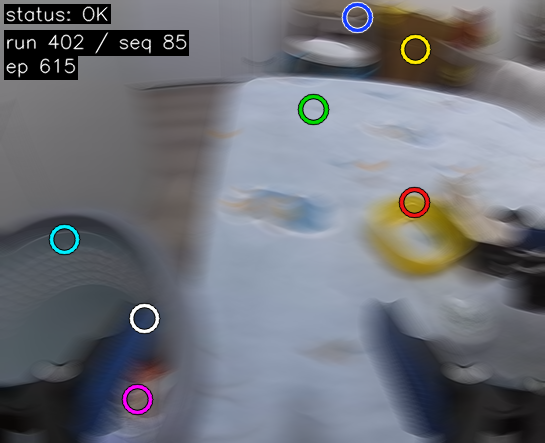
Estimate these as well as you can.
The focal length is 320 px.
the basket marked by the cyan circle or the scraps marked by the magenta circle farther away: the scraps
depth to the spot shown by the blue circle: 118.8 centimeters
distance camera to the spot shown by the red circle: 26.6 centimeters
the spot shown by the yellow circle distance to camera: 124.7 centimeters
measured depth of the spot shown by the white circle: 10.4 centimeters
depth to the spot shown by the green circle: 42.7 centimeters
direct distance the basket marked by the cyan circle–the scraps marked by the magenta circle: 19.9 centimeters
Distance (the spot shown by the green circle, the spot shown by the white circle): 39.0 centimeters
